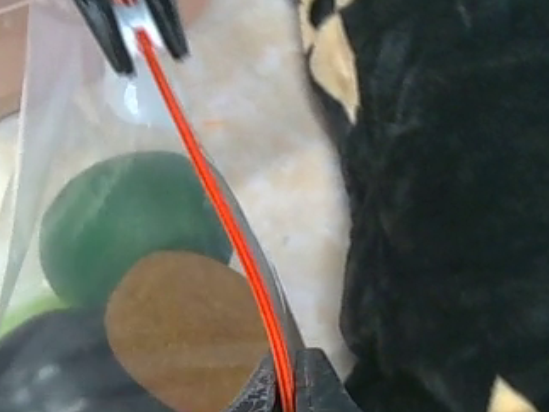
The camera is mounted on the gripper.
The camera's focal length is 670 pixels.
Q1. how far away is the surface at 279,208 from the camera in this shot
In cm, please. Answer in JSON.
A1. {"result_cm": 44.1}

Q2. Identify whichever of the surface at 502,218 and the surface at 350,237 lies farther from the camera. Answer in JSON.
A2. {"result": "surface at 350,237"}

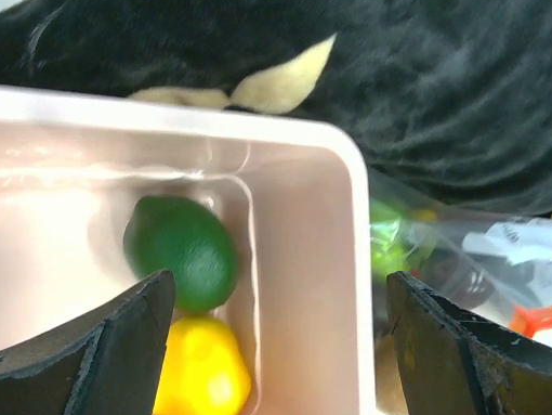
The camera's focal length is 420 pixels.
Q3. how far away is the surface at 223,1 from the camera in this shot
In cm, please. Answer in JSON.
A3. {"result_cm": 20.6}

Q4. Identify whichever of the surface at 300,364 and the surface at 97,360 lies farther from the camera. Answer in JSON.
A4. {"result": "surface at 300,364"}

